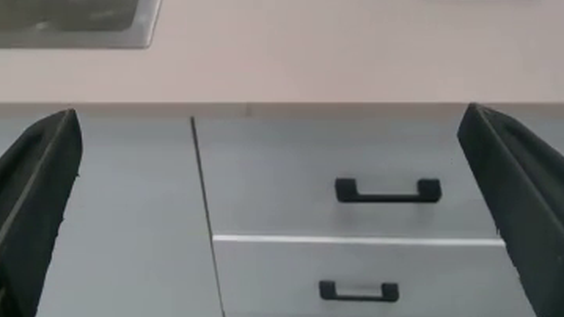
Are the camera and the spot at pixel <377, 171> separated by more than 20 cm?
Yes.
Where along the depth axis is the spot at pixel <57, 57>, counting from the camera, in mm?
444 mm.
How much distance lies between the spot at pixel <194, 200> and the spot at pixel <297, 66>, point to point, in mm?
193 mm.
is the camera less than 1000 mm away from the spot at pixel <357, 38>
Yes.
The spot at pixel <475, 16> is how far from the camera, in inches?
19.8 in.
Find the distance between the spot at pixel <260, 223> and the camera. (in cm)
58.8 cm.
